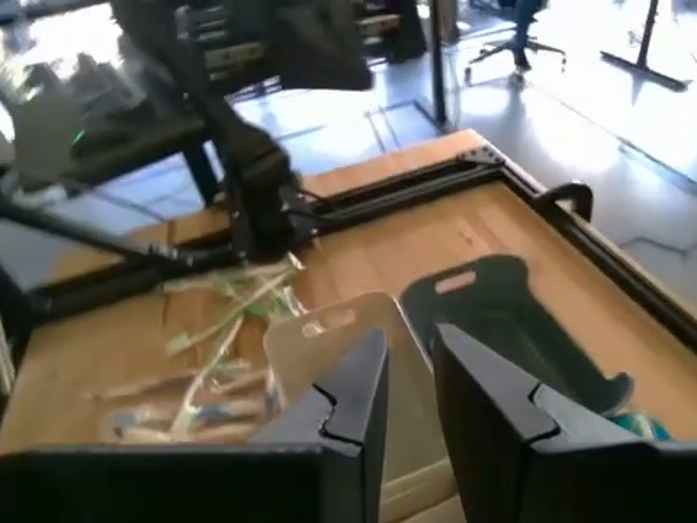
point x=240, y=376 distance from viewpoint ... 523 millimeters
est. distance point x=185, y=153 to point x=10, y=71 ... 2955 millimeters
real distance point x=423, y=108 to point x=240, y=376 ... 2691 millimeters
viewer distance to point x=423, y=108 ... 2914 millimeters
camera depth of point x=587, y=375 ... 414 millimeters
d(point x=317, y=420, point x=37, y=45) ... 3917 millimeters
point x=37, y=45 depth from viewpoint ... 3111 millimeters
